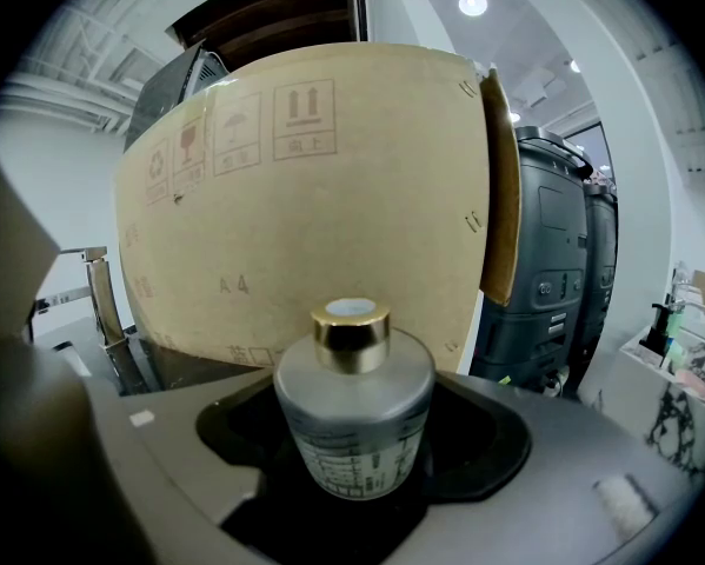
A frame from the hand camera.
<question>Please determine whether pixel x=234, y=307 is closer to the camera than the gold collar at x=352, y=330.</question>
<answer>Nope</answer>
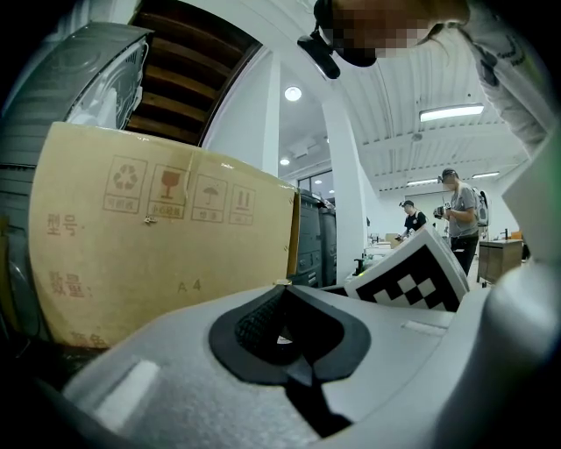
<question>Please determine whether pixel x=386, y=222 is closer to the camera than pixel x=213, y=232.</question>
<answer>Nope</answer>
